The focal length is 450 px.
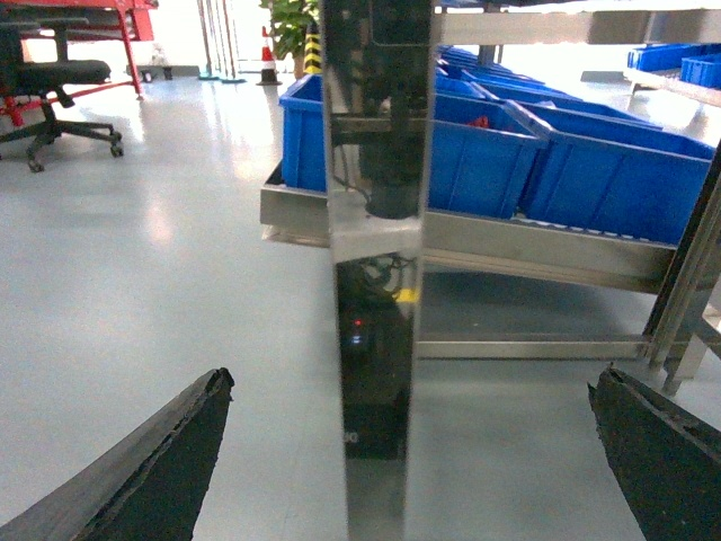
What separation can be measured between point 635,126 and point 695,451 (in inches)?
49.35

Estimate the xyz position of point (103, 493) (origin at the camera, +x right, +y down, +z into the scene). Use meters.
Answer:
(-0.039, 0.032, 0.067)

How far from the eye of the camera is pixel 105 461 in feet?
0.243

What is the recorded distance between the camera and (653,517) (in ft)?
0.270

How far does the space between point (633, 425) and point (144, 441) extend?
8.9 centimetres

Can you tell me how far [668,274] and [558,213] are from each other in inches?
9.10

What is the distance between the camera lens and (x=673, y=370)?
85.9cm

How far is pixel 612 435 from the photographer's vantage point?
92mm

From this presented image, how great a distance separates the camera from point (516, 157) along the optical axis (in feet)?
2.662

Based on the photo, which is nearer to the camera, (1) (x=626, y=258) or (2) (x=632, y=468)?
(2) (x=632, y=468)

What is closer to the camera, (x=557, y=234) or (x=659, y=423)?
(x=659, y=423)

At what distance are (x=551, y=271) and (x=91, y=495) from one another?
0.913 m

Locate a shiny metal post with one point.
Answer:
(377, 283)

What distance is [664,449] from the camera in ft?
0.254

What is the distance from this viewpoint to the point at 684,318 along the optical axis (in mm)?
815

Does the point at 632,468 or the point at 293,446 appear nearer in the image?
the point at 632,468

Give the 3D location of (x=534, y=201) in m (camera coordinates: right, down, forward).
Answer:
(0.322, -0.154, 0.867)

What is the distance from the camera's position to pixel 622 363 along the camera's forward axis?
97.4cm
